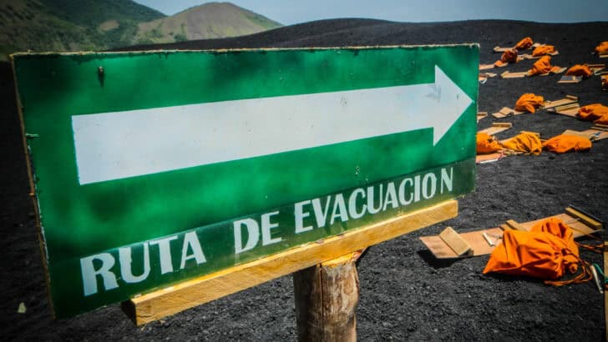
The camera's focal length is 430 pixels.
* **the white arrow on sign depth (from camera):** 820 millimeters
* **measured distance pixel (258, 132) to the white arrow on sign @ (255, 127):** 11 millimeters
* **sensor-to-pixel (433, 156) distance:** 1072 millimeters
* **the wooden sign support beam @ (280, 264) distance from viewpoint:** 865 millimeters
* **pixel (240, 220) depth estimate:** 830 millimeters
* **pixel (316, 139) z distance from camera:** 893 millimeters
